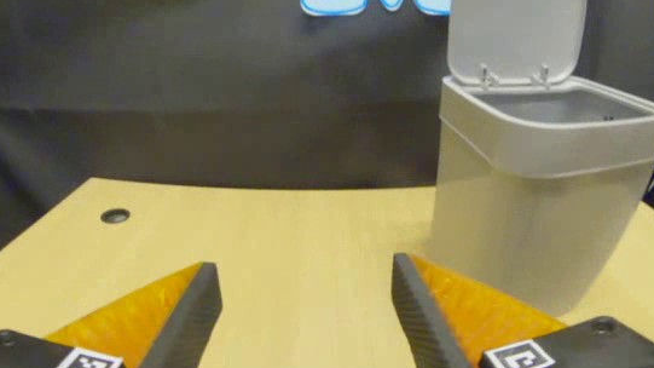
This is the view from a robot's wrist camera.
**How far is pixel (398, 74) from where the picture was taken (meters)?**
0.766 meters

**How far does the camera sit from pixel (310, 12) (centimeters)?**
70.6 centimeters

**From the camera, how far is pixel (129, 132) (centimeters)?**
79.4 centimeters

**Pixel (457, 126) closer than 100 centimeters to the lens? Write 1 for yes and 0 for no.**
1

